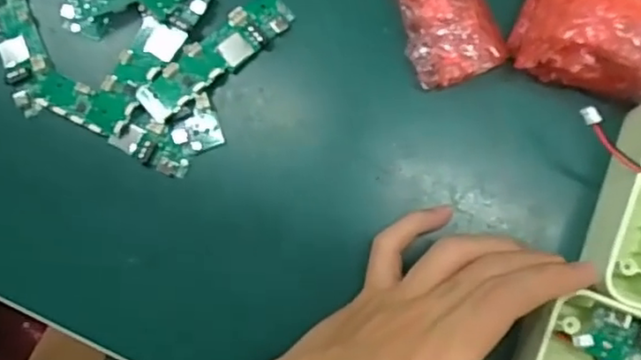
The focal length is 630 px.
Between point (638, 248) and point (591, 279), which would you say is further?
point (638, 248)

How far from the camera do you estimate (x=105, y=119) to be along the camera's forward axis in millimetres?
341

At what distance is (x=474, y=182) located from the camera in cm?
33.6

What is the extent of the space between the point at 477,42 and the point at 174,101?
161mm

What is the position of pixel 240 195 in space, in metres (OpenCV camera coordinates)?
(-0.043, 0.008, 0.341)

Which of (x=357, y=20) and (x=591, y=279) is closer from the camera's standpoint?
(x=591, y=279)

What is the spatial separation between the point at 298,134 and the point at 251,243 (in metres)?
0.064

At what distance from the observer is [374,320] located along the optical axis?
284mm

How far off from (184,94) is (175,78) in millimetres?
10

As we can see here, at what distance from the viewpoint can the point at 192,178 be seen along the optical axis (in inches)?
13.50

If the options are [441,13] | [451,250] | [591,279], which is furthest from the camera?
[441,13]

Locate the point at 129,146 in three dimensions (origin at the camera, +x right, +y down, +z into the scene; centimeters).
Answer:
(-10.3, -1.8, 34.3)

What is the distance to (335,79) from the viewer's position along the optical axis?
344 millimetres

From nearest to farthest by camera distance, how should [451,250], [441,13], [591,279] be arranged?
[591,279]
[451,250]
[441,13]

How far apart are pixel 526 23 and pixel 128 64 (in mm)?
208

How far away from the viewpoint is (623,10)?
272 millimetres

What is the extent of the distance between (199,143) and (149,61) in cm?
5.1

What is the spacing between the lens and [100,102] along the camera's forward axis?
1.122 feet

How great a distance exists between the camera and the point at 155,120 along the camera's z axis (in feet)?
1.115

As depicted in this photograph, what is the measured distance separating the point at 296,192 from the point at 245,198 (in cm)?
2.8

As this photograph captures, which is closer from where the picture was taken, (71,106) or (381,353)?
(381,353)

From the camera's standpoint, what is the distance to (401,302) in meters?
0.284

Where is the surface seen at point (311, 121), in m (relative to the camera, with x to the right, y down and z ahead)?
(-0.005, -0.032, 0.345)
